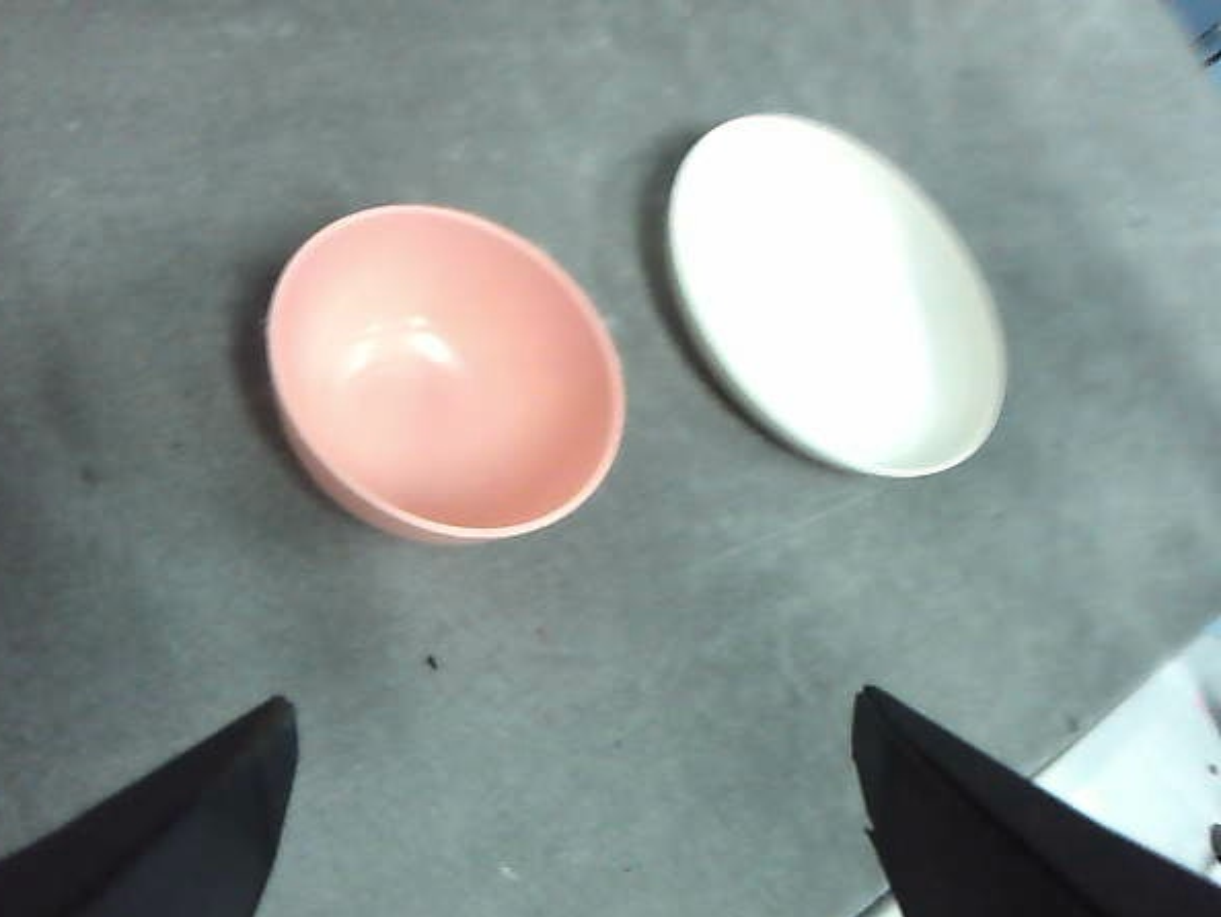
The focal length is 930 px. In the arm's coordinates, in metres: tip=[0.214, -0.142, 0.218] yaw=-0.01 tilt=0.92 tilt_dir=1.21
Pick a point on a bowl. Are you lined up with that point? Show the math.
Bowl: pixel (447, 379)
Where the gripper would land if lowered straight down: (317, 877)
Gap right in the picture ≈ 0.024 m
Gap up in the picture ≈ 0.178 m
Picture right, in the arm's axes = (cos(yaw), sin(yaw)) = (cos(-0.01), sin(-0.01)) = (1.000, -0.010)
Picture up, in the arm's axes = (-sin(yaw), cos(yaw)) = (0.010, 1.000)
Move = gap right × picture right + gap up × picture up = 0.024 × (1.000, -0.010) + 0.178 × (0.010, 1.000) = (0.026, 0.178) m
New position = tip + move = (0.214, -0.142) + (0.026, 0.178) = (0.240, 0.036) m
Distance to move = √(0.026² + 0.178²) = 0.180 m
Lined up (within 0.02 m)? 0.180 ≥ 0.02, so no
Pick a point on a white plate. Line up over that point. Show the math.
White plate: pixel (839, 309)
Where the gripper would land if lowered straight down: (317, 877)
Gap right in the picture ≈ 0.229 m
Gap up in the picture ≈ 0.279 m
Picture right, in the arm's axes = (cos(yaw), sin(yaw)) = (cos(-0.01), sin(-0.01)) = (1.000, -0.010)
Picture up, in the arm's axes = (-sin(yaw), cos(yaw)) = (0.010, 1.000)
Move = gap right × picture right + gap up × picture up = 0.229 × (1.000, -0.010) + 0.279 × (0.010, 1.000) = (0.232, 0.277) m
New position = tip + move = (0.214, -0.142) + (0.232, 0.277) = (0.446, 0.135) m
Distance to move = √(0.232² + 0.277²) = 0.361 m
Already lined up (within 0.02 m)? 0.361 ≥ 0.02, so no
